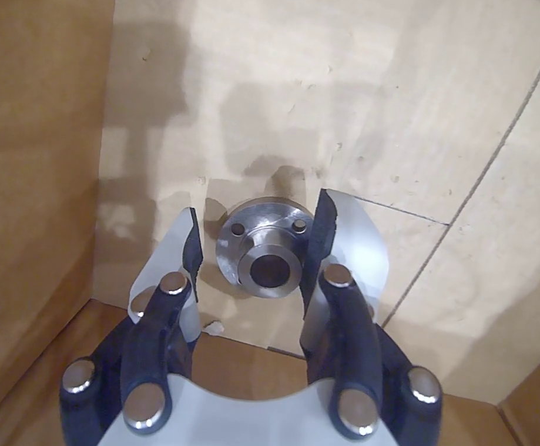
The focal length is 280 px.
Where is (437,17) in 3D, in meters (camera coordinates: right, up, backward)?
(0.065, 0.079, -0.105)

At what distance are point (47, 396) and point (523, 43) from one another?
247 millimetres

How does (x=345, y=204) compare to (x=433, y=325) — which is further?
(x=433, y=325)

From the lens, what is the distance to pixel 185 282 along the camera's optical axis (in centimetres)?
8.7

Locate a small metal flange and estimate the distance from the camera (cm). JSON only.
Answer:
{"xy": [261, 256], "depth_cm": 13.3}

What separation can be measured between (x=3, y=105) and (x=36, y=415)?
0.119 m

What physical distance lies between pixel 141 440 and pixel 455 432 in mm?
206

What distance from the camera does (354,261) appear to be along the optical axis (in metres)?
0.099

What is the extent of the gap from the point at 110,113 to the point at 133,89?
0.054ft

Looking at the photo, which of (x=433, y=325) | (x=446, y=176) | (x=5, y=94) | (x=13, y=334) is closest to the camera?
(x=5, y=94)

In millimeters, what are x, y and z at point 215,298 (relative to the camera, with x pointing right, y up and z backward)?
(-33, -44, -165)

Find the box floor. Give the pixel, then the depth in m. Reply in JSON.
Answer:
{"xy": [362, 62], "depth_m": 0.113}

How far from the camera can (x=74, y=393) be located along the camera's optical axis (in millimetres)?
62

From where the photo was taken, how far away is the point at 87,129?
11.7cm

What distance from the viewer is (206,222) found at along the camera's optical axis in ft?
0.479

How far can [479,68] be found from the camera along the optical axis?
112 millimetres

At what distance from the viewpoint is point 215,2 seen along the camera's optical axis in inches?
4.14

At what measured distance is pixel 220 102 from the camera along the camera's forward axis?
122 mm

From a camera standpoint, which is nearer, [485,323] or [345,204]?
[345,204]
